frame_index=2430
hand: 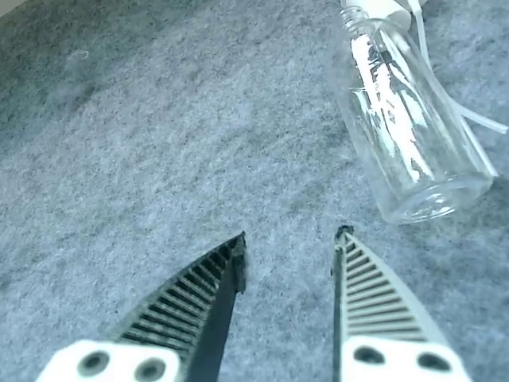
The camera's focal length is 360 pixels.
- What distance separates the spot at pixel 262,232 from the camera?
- The depth is 17.9 cm.
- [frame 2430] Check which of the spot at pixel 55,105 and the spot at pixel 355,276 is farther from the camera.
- The farther one is the spot at pixel 55,105.
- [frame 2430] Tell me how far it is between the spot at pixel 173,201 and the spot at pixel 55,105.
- Approximately 14.6 cm.
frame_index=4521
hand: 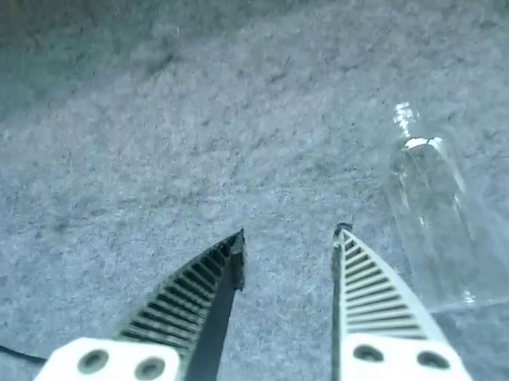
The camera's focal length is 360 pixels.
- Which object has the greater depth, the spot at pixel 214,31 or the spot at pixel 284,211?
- The spot at pixel 214,31 is the more distant one.
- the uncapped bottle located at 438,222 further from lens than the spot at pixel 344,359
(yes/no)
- yes
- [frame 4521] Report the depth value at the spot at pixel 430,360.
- It's about 7.4 cm away.
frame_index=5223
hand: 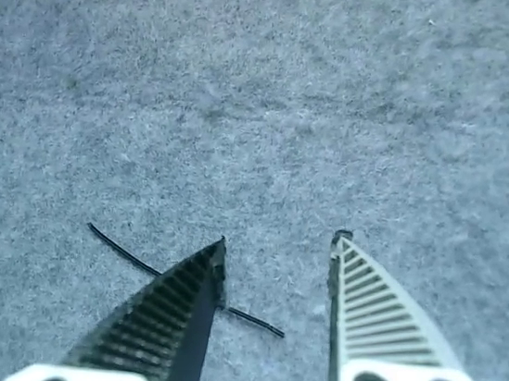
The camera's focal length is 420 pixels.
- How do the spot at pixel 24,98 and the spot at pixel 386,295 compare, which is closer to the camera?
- The spot at pixel 386,295 is the nearer one.
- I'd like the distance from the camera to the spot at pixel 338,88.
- Looks like 18.6 cm.
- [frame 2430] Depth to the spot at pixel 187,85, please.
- I'd say 23.7 cm.
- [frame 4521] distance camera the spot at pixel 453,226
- Roughly 19.6 cm.
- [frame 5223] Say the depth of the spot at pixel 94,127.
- It's roughly 21.7 cm from the lens.
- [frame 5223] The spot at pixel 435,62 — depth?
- Estimated at 17.7 cm.
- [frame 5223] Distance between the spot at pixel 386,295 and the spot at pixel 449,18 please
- It comes to 13.3 cm.
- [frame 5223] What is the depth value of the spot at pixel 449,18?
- Roughly 17.8 cm from the viewpoint.
